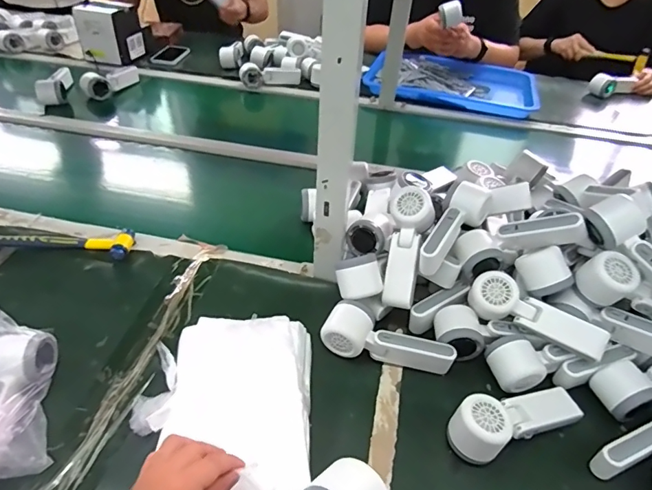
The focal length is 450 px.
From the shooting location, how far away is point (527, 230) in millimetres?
588

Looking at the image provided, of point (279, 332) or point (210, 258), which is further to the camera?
point (210, 258)

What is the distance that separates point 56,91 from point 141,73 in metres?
0.246

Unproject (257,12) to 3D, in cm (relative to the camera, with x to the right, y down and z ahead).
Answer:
(-25.9, -87.7, 170.6)

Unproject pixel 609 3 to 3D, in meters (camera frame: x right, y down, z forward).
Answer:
(0.967, -0.822, 1.538)

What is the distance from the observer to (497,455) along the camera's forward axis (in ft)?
1.602

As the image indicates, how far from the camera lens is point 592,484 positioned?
1.605 feet

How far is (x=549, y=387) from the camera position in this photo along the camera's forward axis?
55.6 centimetres

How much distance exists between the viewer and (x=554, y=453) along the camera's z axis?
0.514 meters

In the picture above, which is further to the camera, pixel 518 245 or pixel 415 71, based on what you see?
pixel 415 71

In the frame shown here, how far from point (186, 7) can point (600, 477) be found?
5.983 ft

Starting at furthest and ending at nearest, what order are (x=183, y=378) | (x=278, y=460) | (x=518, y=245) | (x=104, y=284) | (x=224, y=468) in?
(x=104, y=284) > (x=518, y=245) > (x=183, y=378) > (x=278, y=460) > (x=224, y=468)

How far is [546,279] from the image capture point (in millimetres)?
569

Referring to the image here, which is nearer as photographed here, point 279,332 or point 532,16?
point 279,332

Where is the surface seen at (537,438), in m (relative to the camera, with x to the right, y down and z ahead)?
(0.247, 0.225, 0.524)

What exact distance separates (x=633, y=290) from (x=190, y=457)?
0.526m

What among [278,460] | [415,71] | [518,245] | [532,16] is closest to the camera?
[278,460]

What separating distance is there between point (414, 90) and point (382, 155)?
0.628ft

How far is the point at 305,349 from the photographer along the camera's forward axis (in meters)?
0.561

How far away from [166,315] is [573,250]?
1.872 ft

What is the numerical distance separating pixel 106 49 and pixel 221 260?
0.927m

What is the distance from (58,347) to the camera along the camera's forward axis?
1.905ft

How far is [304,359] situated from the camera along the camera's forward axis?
1.803 ft
